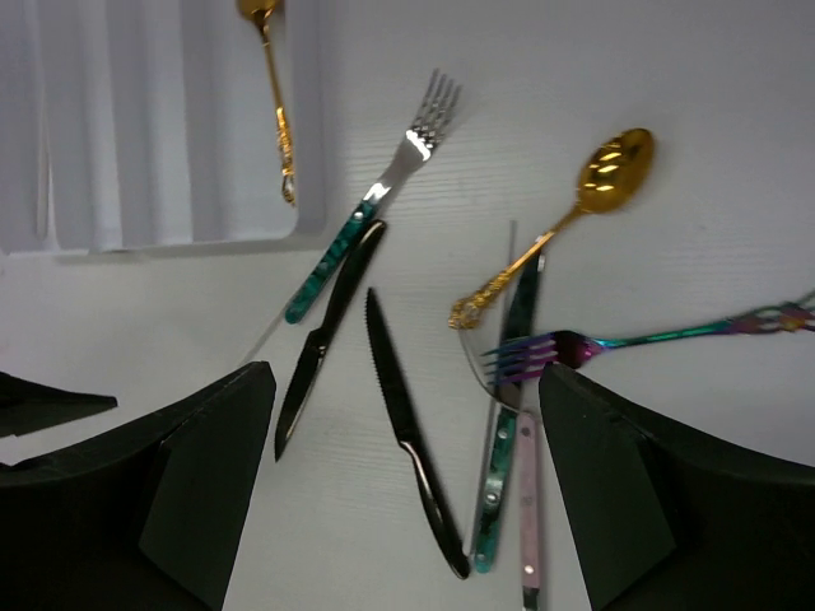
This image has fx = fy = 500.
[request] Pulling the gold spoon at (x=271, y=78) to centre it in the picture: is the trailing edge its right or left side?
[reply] left
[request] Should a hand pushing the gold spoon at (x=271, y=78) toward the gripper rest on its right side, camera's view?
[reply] no
